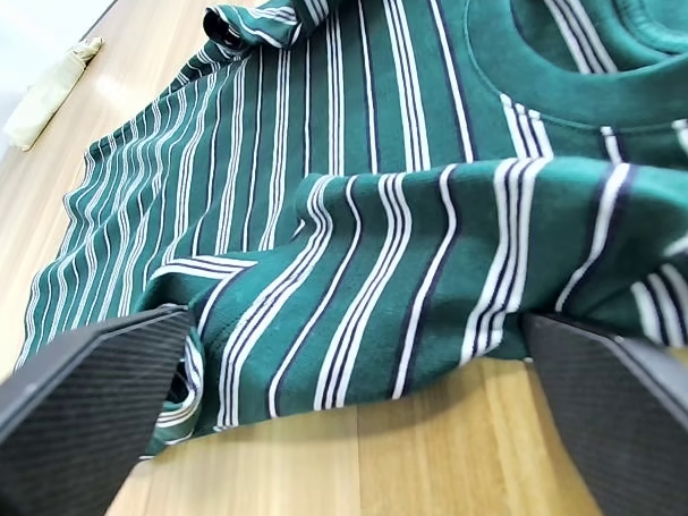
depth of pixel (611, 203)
74 millimetres
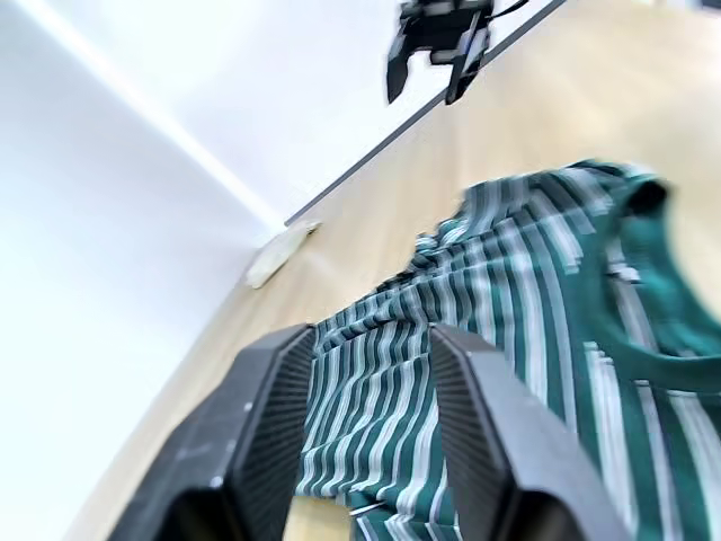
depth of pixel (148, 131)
889 millimetres
